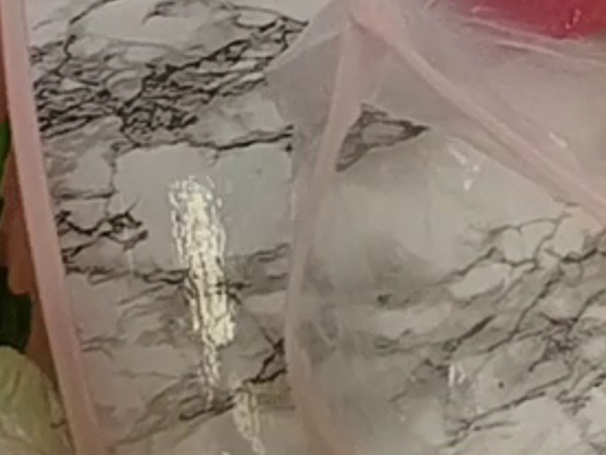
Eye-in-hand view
point (53, 150) distance from viewpoint ... 23.1 cm
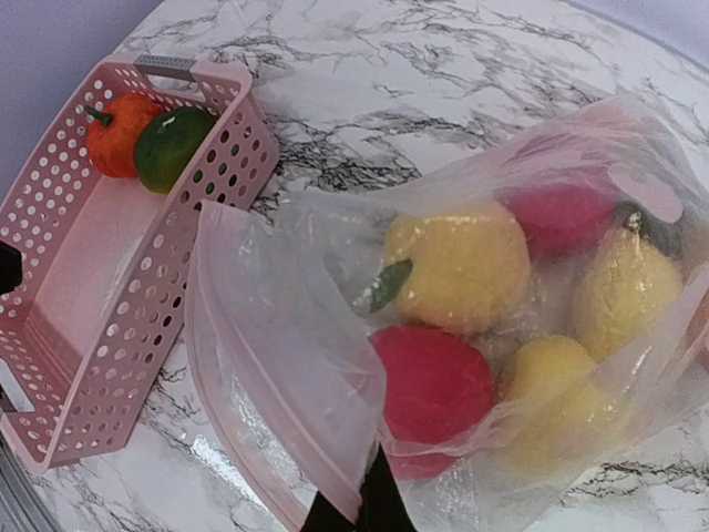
point (18, 270) distance from viewpoint ... 11.3 cm
